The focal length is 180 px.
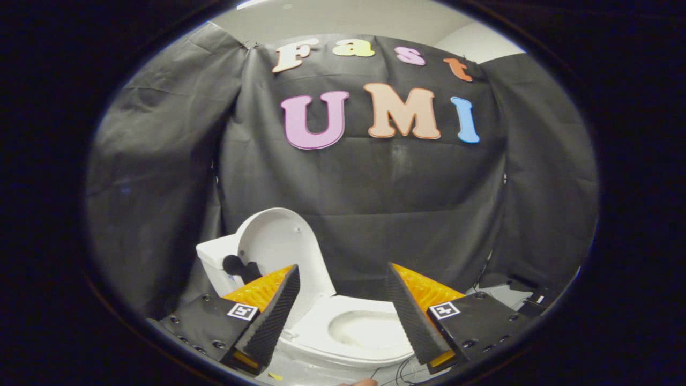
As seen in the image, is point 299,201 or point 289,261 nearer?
point 289,261

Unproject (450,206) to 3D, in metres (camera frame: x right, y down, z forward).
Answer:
(0.507, 0.037, 0.753)

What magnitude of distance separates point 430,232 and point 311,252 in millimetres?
552

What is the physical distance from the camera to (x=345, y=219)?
73.8cm

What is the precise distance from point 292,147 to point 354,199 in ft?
1.231

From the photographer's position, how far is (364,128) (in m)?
0.669

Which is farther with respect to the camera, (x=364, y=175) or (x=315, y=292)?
(x=364, y=175)

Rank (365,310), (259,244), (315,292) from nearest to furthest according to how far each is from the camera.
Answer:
(259,244) → (365,310) → (315,292)

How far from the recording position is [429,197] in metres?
0.737

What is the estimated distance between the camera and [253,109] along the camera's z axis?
0.678 metres

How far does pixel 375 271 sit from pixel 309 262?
0.362m

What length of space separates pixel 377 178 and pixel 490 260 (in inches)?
38.61

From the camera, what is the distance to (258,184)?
0.721 metres

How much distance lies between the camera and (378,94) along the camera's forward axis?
2.052ft

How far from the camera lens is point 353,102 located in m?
0.644

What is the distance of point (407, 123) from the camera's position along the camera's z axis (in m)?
0.654

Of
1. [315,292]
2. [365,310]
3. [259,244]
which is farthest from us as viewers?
[315,292]

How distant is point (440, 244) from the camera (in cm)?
75.9

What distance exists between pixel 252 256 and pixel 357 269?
0.537 meters

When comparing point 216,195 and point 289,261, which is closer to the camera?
point 289,261

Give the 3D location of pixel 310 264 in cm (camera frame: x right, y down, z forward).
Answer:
(-12.4, 24.7, 54.8)

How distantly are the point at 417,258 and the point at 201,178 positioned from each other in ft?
3.533

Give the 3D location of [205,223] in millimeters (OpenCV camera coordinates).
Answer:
(-631, 118, 588)
